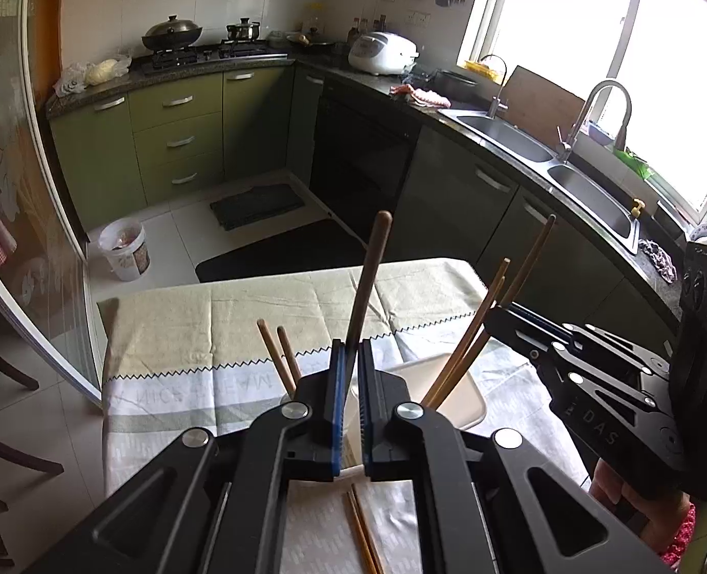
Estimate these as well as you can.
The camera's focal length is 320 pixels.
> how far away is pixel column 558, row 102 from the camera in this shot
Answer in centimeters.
93.6
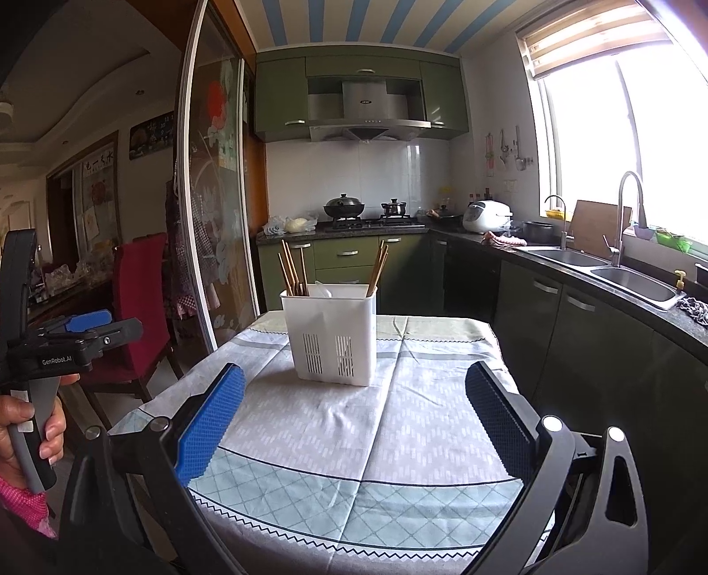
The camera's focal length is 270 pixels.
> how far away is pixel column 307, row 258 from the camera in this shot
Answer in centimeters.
192.9
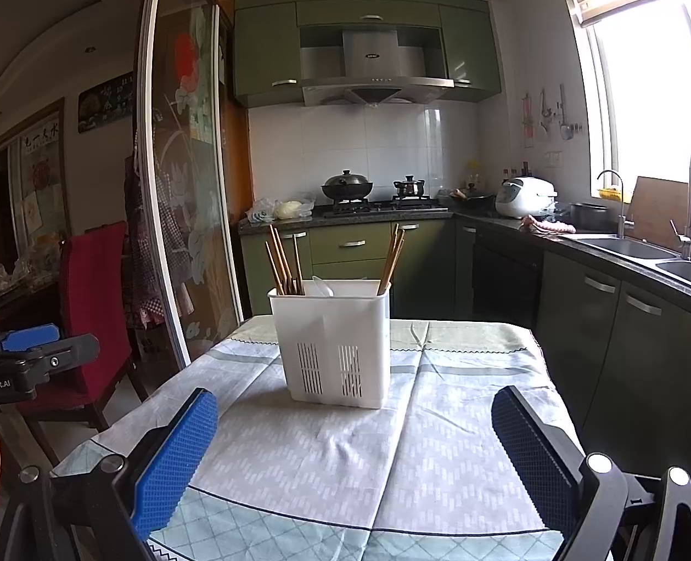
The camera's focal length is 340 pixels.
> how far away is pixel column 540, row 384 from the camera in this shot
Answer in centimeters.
41.4
